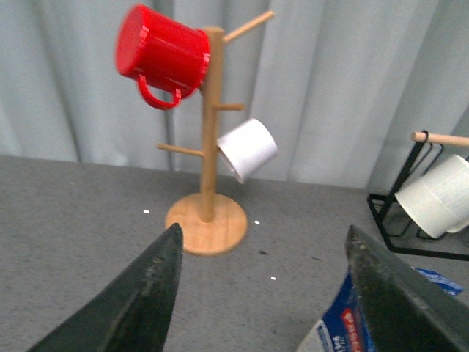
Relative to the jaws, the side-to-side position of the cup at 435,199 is 26.3 cm right.
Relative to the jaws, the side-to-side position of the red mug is 7.4 cm left.
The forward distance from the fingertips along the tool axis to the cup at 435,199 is 24.7 cm.
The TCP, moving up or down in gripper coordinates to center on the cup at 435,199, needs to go 15.2 cm down.
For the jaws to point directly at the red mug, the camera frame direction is up.
